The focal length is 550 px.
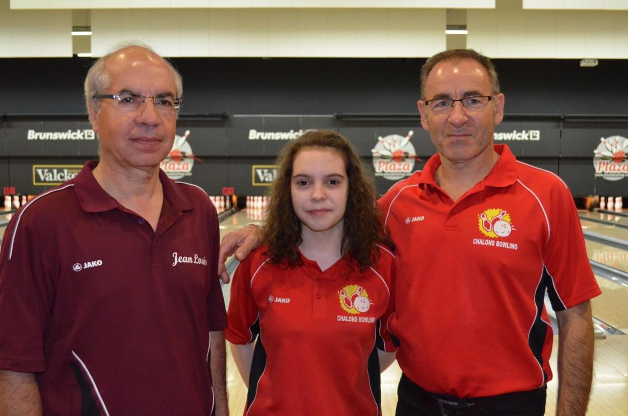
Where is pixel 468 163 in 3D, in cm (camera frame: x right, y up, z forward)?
(46, 13, 162)

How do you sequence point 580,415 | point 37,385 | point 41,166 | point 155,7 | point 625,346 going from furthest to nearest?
point 41,166
point 155,7
point 625,346
point 580,415
point 37,385

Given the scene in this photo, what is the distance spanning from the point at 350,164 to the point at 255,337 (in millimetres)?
591

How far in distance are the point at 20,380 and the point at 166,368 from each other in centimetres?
30

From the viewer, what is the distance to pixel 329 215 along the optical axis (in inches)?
59.2

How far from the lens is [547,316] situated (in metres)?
1.53

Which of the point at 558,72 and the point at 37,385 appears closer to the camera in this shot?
the point at 37,385

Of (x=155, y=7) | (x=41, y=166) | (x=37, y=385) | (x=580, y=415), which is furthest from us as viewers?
(x=41, y=166)

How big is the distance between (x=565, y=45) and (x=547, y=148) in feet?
5.37

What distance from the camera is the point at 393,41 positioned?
741 cm

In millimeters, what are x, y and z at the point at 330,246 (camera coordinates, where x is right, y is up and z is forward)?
(49, -112, 1590)

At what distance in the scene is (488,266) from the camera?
1.47m

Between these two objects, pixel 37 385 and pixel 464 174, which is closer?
pixel 37 385

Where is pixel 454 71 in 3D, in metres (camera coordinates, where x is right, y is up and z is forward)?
(0.40, 0.39, 1.57)

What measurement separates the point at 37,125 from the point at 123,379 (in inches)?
330

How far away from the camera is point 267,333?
1491 millimetres

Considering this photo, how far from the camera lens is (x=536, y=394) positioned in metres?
1.48

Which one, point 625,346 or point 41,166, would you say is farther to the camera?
point 41,166

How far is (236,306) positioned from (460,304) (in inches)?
24.9

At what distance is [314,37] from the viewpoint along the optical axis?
24.4ft

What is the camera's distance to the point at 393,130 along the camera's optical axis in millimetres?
8531

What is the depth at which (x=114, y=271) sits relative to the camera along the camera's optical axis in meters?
1.23

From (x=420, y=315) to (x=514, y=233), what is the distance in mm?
341
